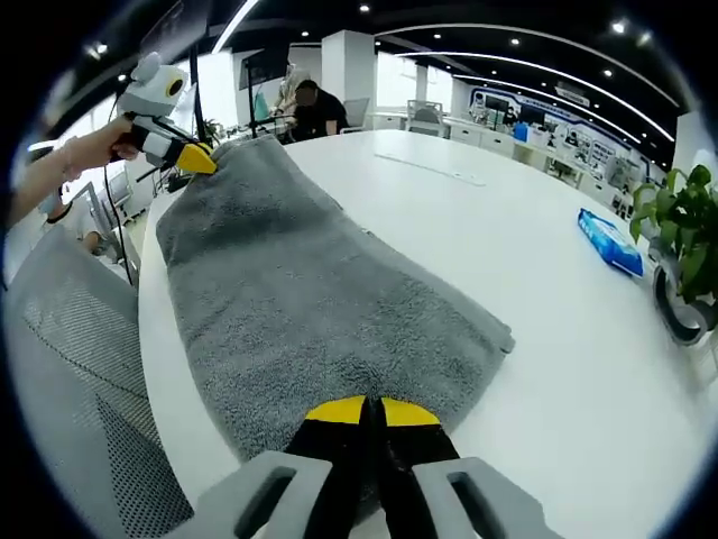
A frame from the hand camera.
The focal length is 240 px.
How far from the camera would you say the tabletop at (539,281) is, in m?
Roughly 0.203 m.

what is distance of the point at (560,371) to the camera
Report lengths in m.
Looks like 0.128 m.

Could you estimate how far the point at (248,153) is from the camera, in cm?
Somewhere near 20.4 cm.

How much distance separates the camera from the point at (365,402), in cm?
10.1 cm or so.

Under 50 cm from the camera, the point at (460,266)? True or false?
true

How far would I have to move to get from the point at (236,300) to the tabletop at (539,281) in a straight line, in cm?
Looks like 28.1 cm.

